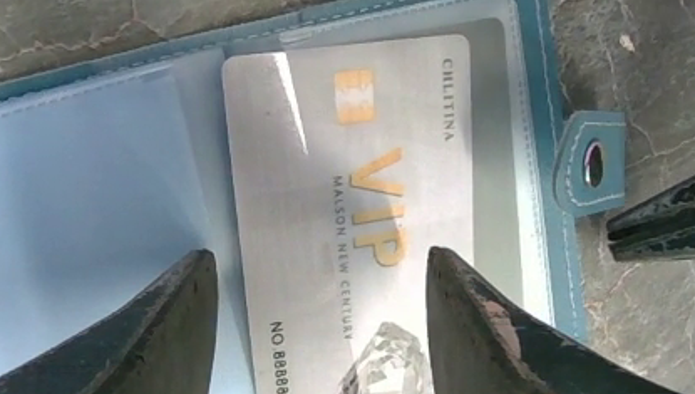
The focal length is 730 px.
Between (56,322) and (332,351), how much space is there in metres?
0.060

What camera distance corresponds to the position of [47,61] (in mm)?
138

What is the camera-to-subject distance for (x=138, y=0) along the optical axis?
14.1 centimetres

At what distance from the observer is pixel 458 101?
0.522 ft

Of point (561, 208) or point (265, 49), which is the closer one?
point (265, 49)

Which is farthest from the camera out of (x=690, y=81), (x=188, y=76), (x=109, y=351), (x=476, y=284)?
(x=690, y=81)

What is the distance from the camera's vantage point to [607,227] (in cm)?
18.6

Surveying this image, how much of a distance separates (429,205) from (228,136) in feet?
0.156

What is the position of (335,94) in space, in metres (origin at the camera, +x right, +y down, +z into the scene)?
(-0.003, -0.021, 0.150)

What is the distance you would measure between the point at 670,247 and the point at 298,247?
8.4cm

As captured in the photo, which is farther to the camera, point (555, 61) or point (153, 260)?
point (555, 61)

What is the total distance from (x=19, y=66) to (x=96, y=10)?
1.8 cm

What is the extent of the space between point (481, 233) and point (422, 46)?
0.153ft

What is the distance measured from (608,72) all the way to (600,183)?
29mm

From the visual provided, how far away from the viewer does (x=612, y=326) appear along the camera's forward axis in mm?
207

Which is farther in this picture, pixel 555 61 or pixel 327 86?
pixel 555 61

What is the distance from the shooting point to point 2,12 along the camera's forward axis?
133mm

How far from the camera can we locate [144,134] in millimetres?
145

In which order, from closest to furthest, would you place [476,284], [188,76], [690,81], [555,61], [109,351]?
[109,351] → [476,284] → [188,76] → [555,61] → [690,81]

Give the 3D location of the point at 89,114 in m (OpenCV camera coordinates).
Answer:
(-0.051, -0.016, 0.141)

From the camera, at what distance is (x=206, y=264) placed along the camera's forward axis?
135mm

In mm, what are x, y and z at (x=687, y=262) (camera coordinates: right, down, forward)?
(98, 19, 211)

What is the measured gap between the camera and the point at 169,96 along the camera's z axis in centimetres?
14.5
